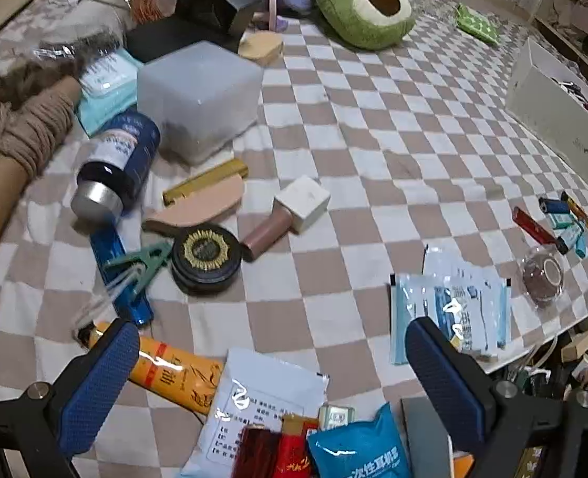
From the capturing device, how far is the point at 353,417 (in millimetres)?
180

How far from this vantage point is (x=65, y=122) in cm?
23.2

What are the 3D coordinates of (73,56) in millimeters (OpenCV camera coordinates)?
(-224, -189, 235)

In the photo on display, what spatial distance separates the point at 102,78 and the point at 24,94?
0.090 meters

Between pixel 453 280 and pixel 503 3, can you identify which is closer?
pixel 453 280

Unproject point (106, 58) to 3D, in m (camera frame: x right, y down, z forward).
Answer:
(-0.212, -0.208, 0.282)

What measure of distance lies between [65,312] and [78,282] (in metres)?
0.024

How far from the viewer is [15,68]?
217 mm

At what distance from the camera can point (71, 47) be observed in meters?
0.239

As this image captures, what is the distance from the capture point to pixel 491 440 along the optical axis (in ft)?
0.176

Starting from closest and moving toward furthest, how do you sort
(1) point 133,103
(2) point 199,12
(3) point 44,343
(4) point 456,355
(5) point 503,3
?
1. (4) point 456,355
2. (3) point 44,343
3. (1) point 133,103
4. (2) point 199,12
5. (5) point 503,3

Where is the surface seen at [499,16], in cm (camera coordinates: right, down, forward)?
(86.6, -88.8, 88.1)

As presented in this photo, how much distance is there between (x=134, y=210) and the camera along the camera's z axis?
23.1cm

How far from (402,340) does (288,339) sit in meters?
0.083

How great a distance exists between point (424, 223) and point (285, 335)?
169mm

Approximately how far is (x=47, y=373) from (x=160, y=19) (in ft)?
1.336

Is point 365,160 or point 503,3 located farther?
point 503,3

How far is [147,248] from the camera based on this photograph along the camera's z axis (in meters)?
0.204

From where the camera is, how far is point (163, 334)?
7.49 inches

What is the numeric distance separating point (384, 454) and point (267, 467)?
70 millimetres

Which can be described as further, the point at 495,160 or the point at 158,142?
the point at 495,160

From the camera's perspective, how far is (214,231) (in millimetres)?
224

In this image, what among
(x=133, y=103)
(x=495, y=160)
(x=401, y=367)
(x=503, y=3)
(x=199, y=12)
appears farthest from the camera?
(x=503, y=3)
